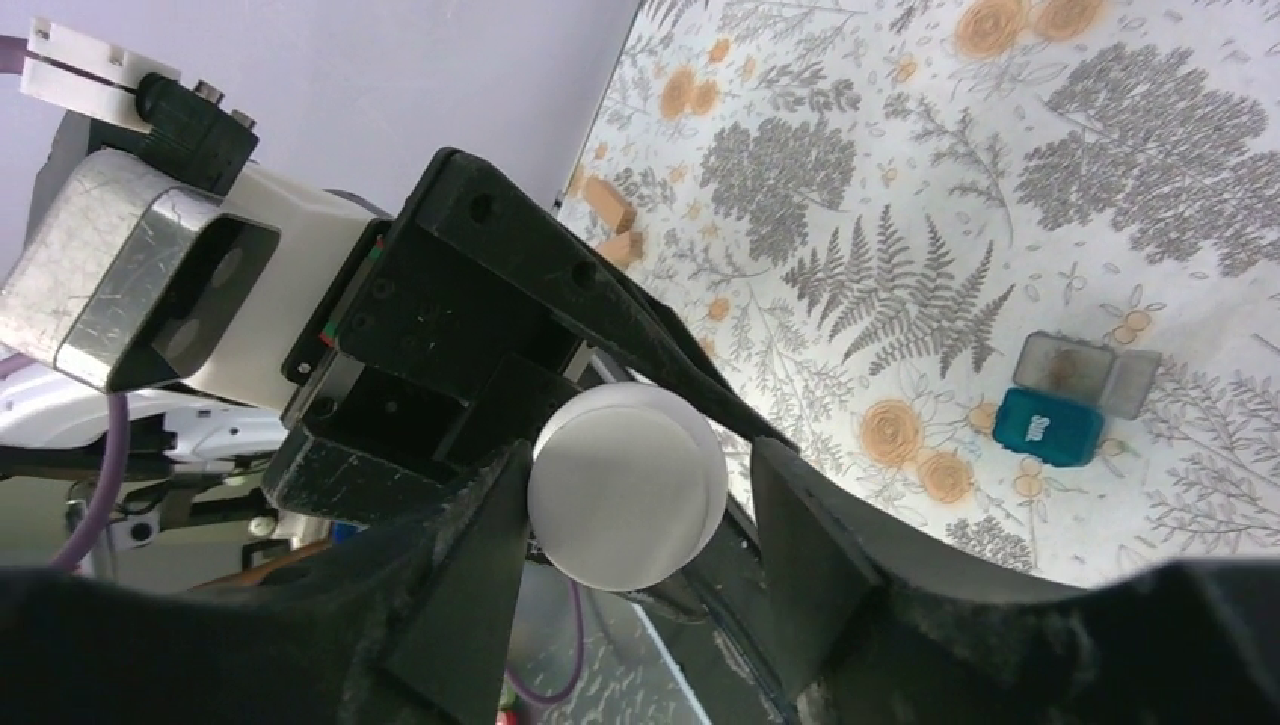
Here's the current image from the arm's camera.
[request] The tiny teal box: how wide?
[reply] 2.8 centimetres
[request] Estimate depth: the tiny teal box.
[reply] 29.8 centimetres
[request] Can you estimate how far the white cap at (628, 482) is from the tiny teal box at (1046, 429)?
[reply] 24.8 centimetres
